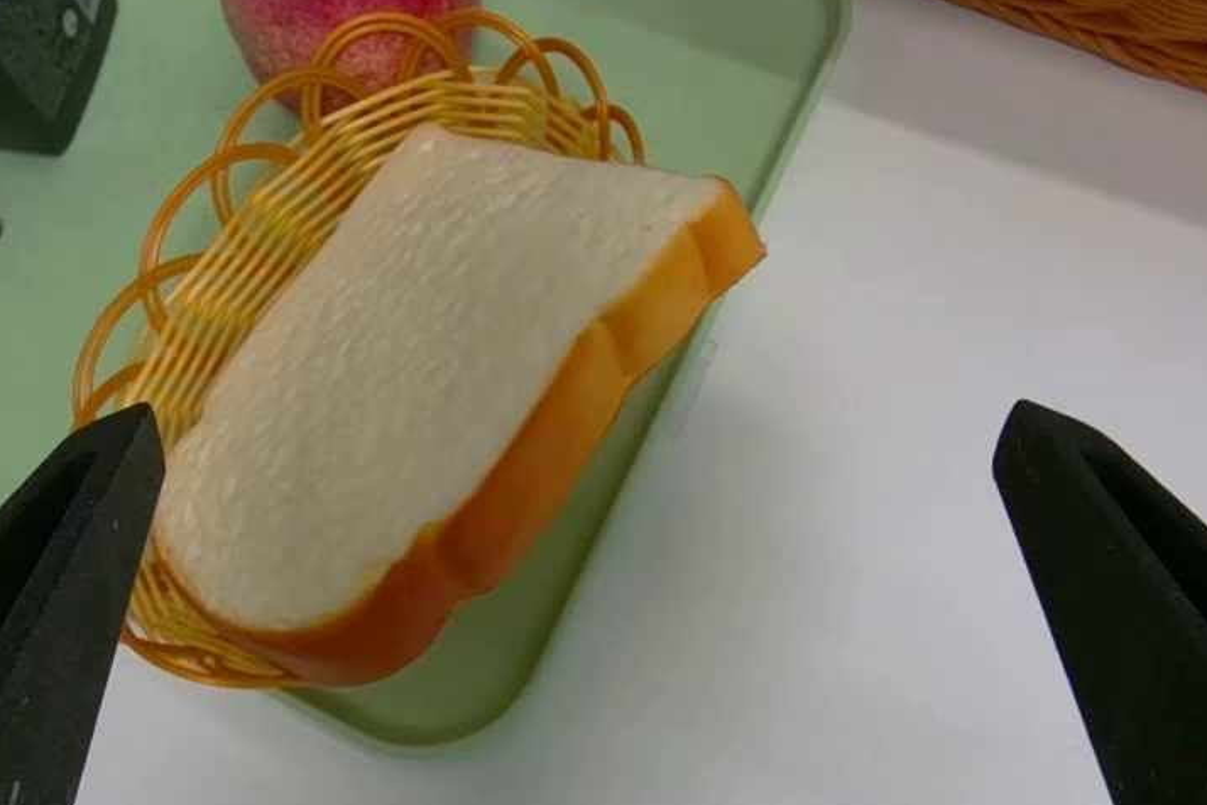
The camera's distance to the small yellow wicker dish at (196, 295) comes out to 280 millimetres.
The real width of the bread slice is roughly 130 millimetres.
